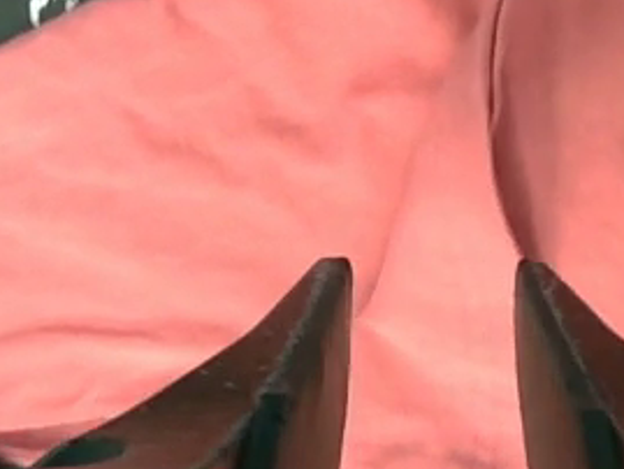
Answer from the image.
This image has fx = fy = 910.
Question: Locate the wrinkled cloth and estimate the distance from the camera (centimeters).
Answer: (154, 224), 29.8 centimeters

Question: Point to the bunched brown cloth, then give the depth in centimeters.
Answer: I can't find the bunched brown cloth in this picture.

